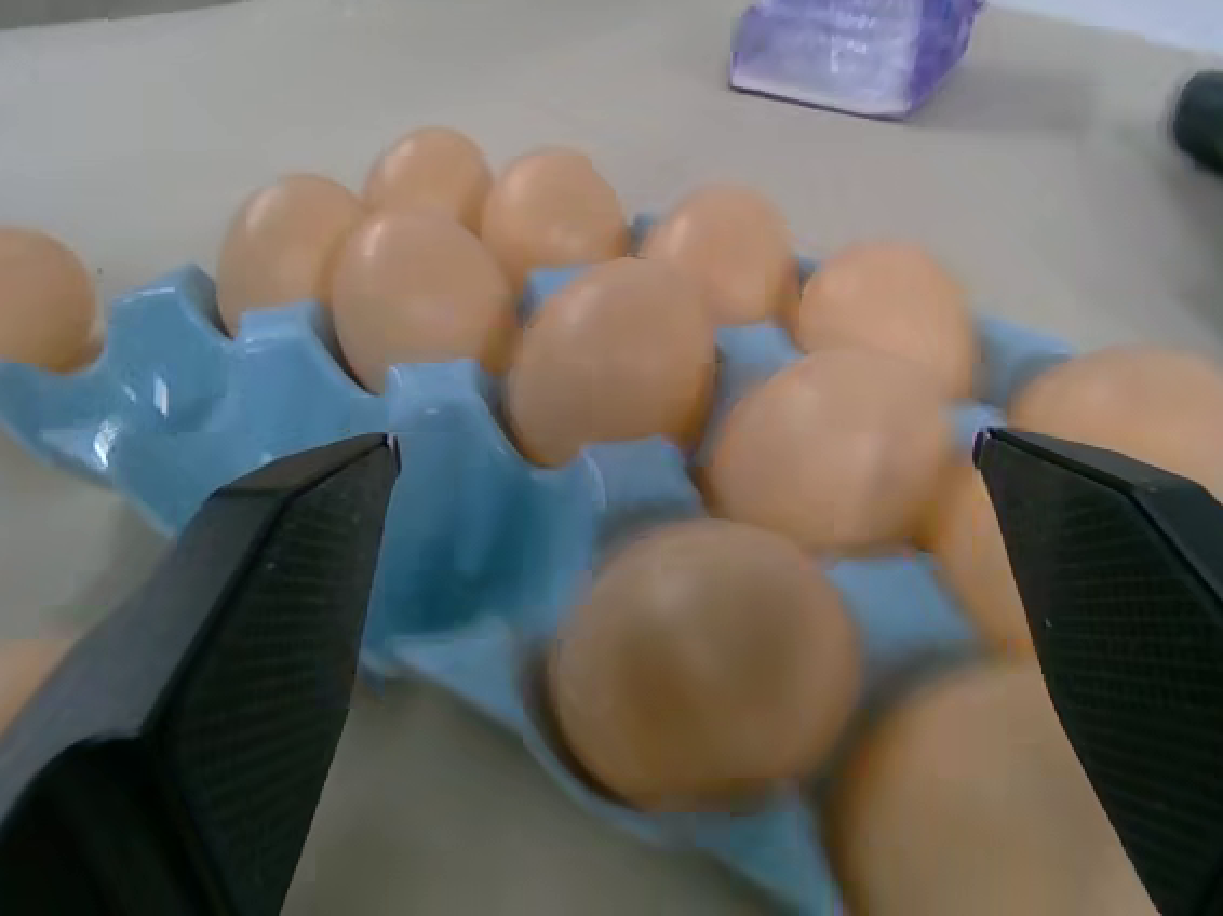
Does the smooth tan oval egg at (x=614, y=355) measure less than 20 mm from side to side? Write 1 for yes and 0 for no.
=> 0
